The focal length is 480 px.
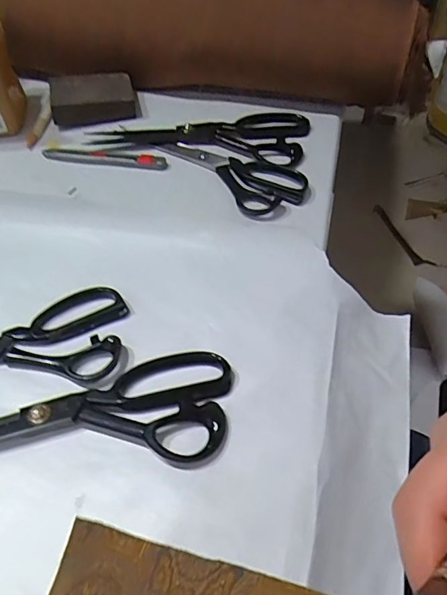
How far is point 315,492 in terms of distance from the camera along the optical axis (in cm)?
30.9

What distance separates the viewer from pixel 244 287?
41.1 centimetres

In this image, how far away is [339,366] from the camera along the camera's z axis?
0.37 m

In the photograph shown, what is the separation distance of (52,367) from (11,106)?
0.36 meters

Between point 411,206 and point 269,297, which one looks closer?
point 269,297

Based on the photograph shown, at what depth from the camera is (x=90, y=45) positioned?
1.976 ft

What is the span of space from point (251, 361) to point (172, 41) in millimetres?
409

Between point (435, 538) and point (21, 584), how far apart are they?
0.782 ft

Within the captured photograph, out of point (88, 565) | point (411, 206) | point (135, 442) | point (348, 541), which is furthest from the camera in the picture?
point (411, 206)

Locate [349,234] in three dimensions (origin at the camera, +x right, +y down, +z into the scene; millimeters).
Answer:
(359, -179, 1362)

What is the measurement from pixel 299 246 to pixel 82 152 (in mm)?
275

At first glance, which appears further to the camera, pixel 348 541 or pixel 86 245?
pixel 86 245

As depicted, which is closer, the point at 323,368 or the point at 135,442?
the point at 135,442

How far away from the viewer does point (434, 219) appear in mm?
1483

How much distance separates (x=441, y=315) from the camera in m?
1.13

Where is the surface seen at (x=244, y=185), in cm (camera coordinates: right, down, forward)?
(2.2, -11.6, 49.4)

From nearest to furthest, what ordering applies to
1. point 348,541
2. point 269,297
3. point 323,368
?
1. point 348,541
2. point 323,368
3. point 269,297

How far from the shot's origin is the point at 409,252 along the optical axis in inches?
54.00

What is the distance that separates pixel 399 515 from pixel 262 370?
190 mm

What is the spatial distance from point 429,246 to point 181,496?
135.7cm

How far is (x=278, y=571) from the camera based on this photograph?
0.926 ft

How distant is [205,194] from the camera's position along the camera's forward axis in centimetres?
48.5

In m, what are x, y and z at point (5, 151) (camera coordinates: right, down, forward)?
(-0.248, -0.166, 0.541)
